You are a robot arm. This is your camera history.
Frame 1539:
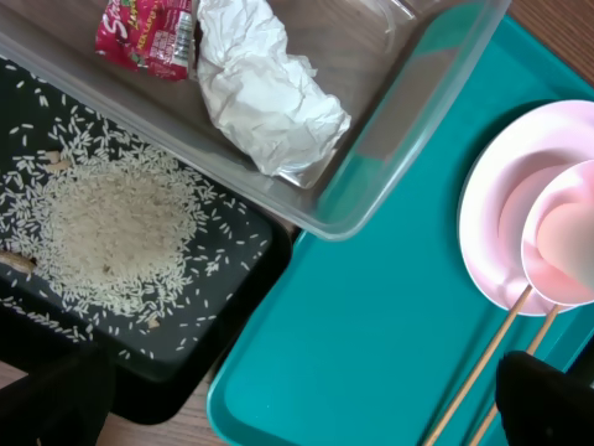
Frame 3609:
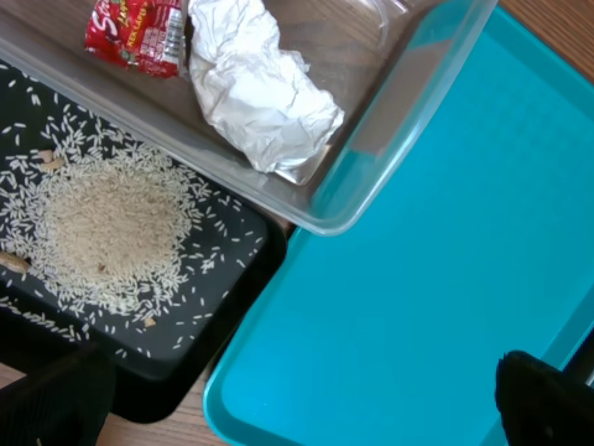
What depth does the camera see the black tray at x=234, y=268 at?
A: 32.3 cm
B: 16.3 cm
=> A: 32.3 cm
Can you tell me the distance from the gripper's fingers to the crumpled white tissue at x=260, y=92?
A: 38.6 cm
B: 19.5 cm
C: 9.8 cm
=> B: 19.5 cm
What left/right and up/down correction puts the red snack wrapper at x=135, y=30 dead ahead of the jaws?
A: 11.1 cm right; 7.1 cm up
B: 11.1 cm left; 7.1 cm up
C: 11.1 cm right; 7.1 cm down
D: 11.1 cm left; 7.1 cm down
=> B: 11.1 cm left; 7.1 cm up
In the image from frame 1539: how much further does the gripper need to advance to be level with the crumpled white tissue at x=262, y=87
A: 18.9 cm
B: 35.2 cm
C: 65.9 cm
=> A: 18.9 cm
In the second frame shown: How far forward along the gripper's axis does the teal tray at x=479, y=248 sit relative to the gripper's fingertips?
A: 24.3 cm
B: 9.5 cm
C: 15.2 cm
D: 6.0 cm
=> A: 24.3 cm
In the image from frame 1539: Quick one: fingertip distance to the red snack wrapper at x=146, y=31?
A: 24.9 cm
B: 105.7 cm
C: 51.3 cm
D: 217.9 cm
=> A: 24.9 cm
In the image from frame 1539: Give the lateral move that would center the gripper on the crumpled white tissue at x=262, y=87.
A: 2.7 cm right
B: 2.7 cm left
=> B: 2.7 cm left
